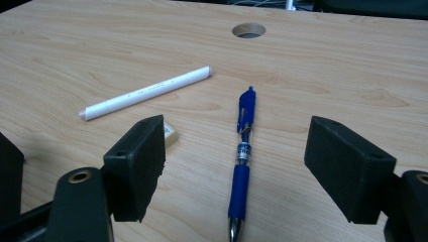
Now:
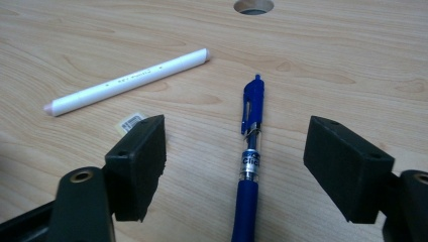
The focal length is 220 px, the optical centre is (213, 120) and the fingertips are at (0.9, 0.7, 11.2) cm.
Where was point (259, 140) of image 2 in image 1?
[251, 136]
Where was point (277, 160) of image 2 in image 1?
[265, 152]
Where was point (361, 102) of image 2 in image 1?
[334, 107]
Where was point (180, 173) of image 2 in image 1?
[189, 162]
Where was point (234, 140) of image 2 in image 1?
[231, 137]
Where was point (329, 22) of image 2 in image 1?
[311, 44]
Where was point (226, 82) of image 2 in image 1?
[225, 92]
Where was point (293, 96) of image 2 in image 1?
[279, 103]
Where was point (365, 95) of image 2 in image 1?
[337, 102]
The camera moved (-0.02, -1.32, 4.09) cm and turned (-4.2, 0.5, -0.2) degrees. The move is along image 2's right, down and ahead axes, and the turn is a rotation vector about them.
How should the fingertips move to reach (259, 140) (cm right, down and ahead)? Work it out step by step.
Same point in image 1: (251, 136)
Lens distortion: small
Without the rotation = (251, 136) rotated by (4.2, -0.5, 0.2) degrees = (249, 120)
Parallax in y = 120 - 140 = -20 px
Pixels from centre = 120 - 120 = 0 px
Depth = (focal length * move down - pixels from centre * move ahead) / parallax = (220 * (-1.32) - 0 * 4.09) / (-20) = (-290.4 - 0) / (-20) = -290.4 / (-20) = 14.5 cm
Right of the camera = (x - centre x) * depth / focal length = (259 - 213) * 14.5 / 220 = 3.0 cm
Down from the camera = (y - centre y) * depth / focal length = (140 - 120) * 14.5 / 220 = 1.3 cm
From the fingertips = (right, down, depth) - fingertips = (3.0, 1.3, 14.5) - (0.9, 0.7, 11.2) = (2.1, 0.6, 3.3) cm
Between the fingers? no
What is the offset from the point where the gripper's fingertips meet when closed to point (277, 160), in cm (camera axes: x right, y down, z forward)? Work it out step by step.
Same point in image 1: (265, 152)
Lens distortion: small
Without the rotation = (265, 152) rotated by (4.2, -0.5, 0.2) degrees = (262, 136)
Parallax in y = 136 - 160 = -24 px
Pixels from centre = 136 - 120 = 16 px
Depth = (focal length * move down - pixels from centre * move ahead) / parallax = (220 * (-1.32) - 16 * 4.09) / (-24) = (-290.4 - 65.44) / (-24) = -355.84 / (-24) = 14.8 cm
Right of the camera = (x - centre x) * depth / focal length = (277 - 213) * 14.8 / 220 = 4.3 cm
Down from the camera = (y - centre y) * depth / focal length = (160 - 120) * 14.8 / 220 = 2.7 cm
From the fingertips = (right, down, depth) - fingertips = (4.3, 2.7, 14.8) - (0.9, 0.7, 11.2) = (3.4, 2.0, 3.6) cm
Between the fingers? no
